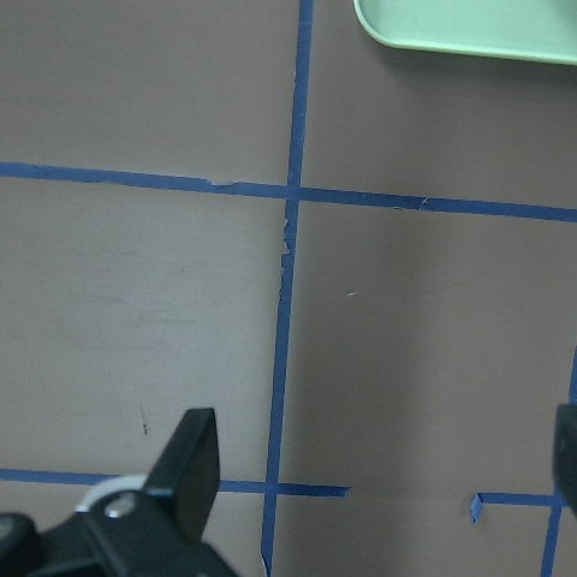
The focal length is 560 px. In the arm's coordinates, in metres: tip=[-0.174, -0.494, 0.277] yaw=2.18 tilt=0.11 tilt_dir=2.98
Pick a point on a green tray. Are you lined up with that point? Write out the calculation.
Green tray: pixel (489, 31)
Going straight down, the gripper lands at: (339, 291)
Error right in the picture ≈ 0.114 m
Error up in the picture ≈ 0.189 m
Picture right, in the arm's axes = (cos(yaw), sin(yaw)) = (cos(2.18), sin(2.18)) = (-0.572, 0.820)
Picture up, in the arm's axes = (-sin(yaw), cos(yaw)) = (-0.820, -0.572)
Move = error right × picture right + error up × picture up = 0.114 × (-0.572, 0.820) + 0.189 × (-0.820, -0.572) = (-0.220, -0.015) m
Target = tip + move = (-0.174, -0.494) + (-0.220, -0.015) = (-0.394, -0.509) m
Length of the move = √((-0.220)² + (-0.015)²) = 0.221 m
Lined up (within 0.02 m)? 0.221 ≥ 0.02, so no
